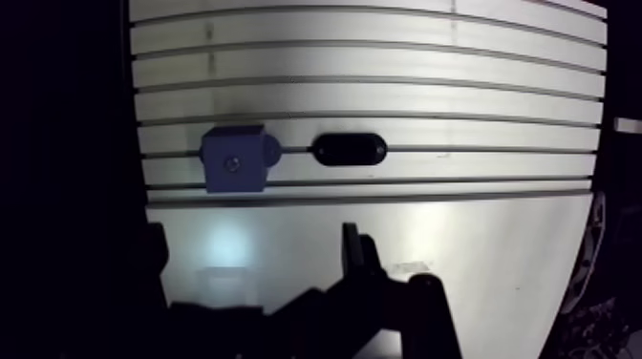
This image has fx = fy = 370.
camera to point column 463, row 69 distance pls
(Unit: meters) 0.487 m
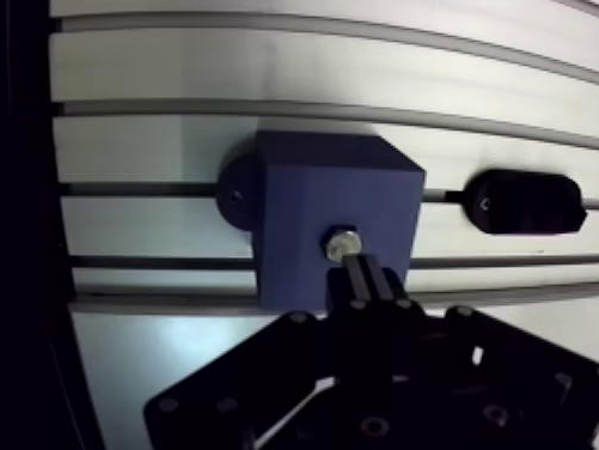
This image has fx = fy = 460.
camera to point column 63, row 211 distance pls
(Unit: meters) 0.257 m
